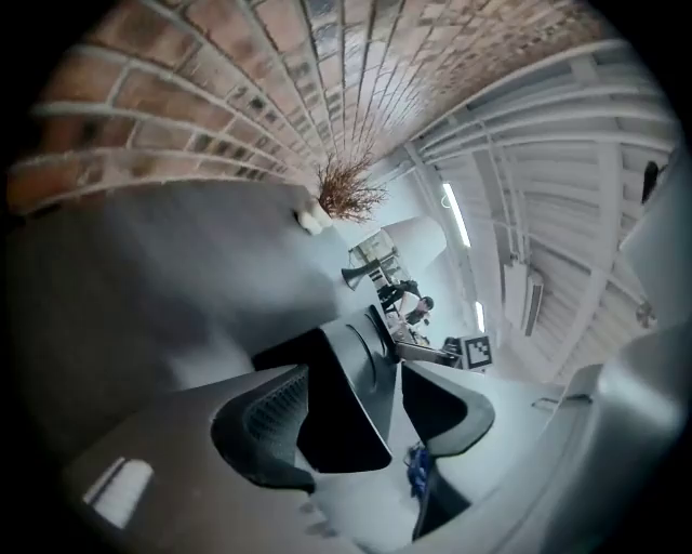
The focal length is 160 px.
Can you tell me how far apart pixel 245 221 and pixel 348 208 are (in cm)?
28.8

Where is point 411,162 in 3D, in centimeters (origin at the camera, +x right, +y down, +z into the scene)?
(119.6, -224.4, 266.5)

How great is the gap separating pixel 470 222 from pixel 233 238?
3.476m

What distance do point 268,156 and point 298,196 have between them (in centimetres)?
19.6

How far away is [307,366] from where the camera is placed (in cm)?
9.3

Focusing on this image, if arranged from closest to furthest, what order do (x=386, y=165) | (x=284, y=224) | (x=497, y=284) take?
(x=284, y=224), (x=497, y=284), (x=386, y=165)

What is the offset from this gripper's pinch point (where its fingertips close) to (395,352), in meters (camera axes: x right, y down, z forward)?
(0.076, 0.083, 0.171)

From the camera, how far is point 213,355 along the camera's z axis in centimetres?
10.7

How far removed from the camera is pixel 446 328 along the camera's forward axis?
4291 millimetres

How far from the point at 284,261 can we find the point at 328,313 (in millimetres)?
139

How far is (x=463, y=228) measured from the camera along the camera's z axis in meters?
2.341

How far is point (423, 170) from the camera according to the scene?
8.446ft

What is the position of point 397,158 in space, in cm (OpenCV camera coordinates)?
(99.2, -249.9, 287.7)

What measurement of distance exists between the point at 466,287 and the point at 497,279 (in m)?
1.197

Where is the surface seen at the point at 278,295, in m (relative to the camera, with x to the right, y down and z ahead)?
(-0.105, 0.026, 0.228)

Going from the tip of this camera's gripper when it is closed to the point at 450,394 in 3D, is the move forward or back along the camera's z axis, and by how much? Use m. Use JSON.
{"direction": "back", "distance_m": 0.062}

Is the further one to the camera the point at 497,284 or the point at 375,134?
the point at 497,284

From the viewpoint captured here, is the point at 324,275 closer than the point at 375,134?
Yes

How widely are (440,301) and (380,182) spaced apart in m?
3.340

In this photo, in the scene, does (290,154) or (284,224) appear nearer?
(284,224)

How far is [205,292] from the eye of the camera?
0.129 metres

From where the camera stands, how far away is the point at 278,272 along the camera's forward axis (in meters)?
0.257

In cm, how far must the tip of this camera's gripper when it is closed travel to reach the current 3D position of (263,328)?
12.6

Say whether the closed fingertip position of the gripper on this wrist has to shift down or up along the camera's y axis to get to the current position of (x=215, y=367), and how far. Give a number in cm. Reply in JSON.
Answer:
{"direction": "down", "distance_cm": 2.0}

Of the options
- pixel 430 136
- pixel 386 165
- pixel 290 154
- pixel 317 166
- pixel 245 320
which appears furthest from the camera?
pixel 386 165

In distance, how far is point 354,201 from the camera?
0.426m

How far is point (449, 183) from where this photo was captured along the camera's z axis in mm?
2049
